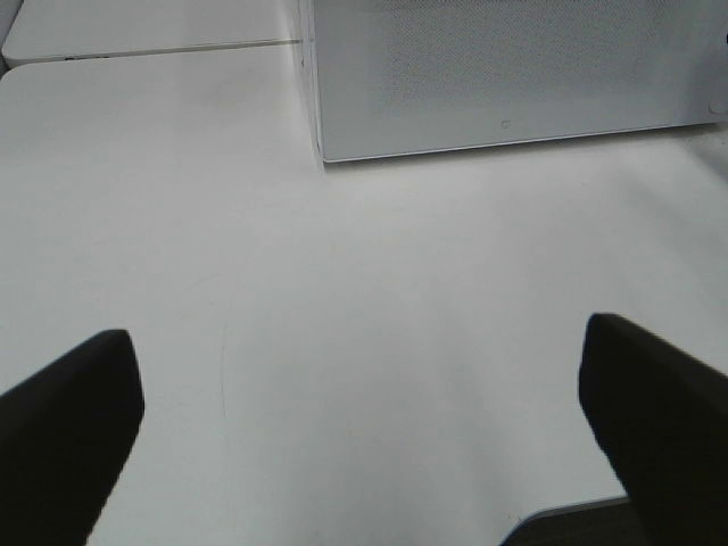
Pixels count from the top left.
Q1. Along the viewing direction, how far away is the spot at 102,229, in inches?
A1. Approximately 19.3 inches

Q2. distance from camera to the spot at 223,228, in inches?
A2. Approximately 19.3 inches

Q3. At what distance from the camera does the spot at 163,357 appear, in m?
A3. Approximately 0.408 meters

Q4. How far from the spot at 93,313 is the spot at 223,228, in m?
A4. Approximately 0.122 meters

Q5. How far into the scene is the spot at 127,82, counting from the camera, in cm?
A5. Approximately 63.6 centimeters

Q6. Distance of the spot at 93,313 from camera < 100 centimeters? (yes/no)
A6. Yes

